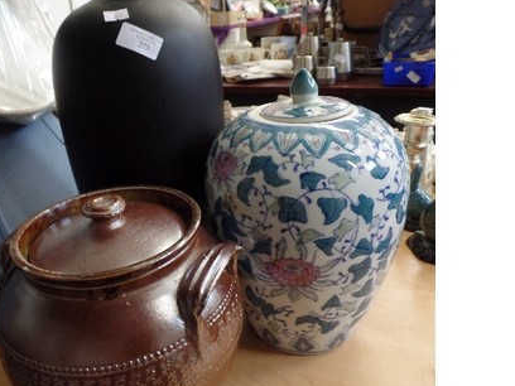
* **proximity winner the tall matt black vase vs the brown glazed lidded crock:** The brown glazed lidded crock
* **depth offset point (73,28) relative to the blue and white ginger jar located at (309,213):** 12.9 centimetres
* **point (188,154) depth estimate:** 81.2 centimetres
* **the brown glazed lidded crock located at (118,315) ↔ point (188,154) distance:** 27.5 centimetres
* **point (196,289) camera depth:** 59.5 centimetres
* **point (148,278) depth estimate:** 59.7 centimetres
